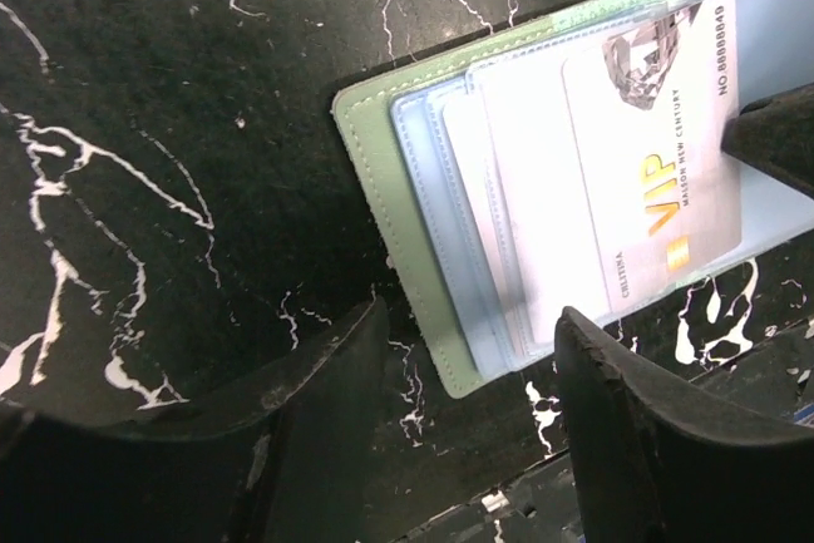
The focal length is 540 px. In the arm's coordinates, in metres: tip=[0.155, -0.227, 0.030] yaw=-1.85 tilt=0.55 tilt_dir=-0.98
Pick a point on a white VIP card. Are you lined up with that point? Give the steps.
White VIP card: at (650, 84)
Going straight down, the gripper lands at: (453, 292)
Gap right in the image ≈ 0.058 m
Gap up in the image ≈ 0.056 m
Image right, in the arm's axes = (cos(yaw), sin(yaw)) = (cos(-1.85), sin(-1.85)) = (-0.276, -0.961)
Image up, in the arm's axes = (-sin(yaw), cos(yaw)) = (0.961, -0.276)
Move = gap right × image right + gap up × image up = 0.058 × (-0.276, -0.961) + 0.056 × (0.961, -0.276) = (0.038, -0.071) m
Goal = tip + move = (0.155, -0.227) + (0.038, -0.071) = (0.193, -0.298) m
Length of the move = √(0.038² + (-0.071)²) = 0.081 m
Lined up (within 0.02 m)? 0.081 ≥ 0.02, so no
